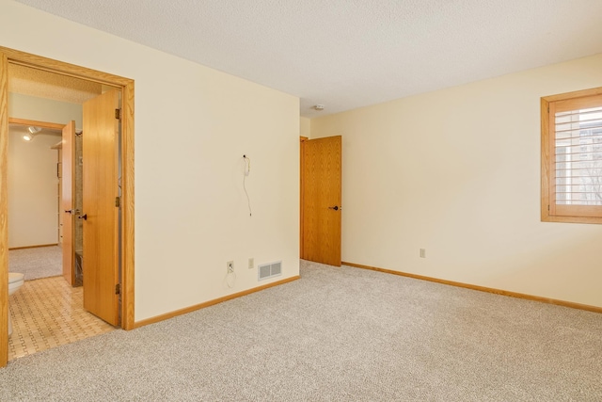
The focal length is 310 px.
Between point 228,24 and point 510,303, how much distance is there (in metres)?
3.72

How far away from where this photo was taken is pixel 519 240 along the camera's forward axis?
3.42 meters

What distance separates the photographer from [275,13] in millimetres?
2254

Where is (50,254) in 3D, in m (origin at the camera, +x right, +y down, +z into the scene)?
(-4.59, 0.98, 5.74)

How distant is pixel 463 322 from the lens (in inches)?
109

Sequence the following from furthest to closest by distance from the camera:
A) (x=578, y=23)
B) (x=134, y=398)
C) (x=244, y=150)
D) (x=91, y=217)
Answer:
1. (x=244, y=150)
2. (x=91, y=217)
3. (x=578, y=23)
4. (x=134, y=398)

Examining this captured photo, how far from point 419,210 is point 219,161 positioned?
2658 mm

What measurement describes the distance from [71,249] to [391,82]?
14.4ft

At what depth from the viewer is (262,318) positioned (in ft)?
9.41

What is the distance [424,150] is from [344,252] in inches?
78.1

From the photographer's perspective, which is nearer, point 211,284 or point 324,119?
point 211,284

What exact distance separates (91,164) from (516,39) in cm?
396

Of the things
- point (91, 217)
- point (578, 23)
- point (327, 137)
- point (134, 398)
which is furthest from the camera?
point (327, 137)

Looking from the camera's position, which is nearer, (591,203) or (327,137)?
(591,203)

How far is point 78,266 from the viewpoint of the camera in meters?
3.99

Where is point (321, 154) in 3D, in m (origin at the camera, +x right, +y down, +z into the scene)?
(0.32, -0.74, 5.04)

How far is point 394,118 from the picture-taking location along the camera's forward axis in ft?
14.5

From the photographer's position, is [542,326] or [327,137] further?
[327,137]

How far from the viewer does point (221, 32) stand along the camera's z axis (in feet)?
8.25

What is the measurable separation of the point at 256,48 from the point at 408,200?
9.06 ft

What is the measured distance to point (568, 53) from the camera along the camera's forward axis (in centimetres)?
294

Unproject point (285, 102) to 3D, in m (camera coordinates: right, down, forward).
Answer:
(-0.20, -1.28, 4.07)

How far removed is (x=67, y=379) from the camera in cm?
192
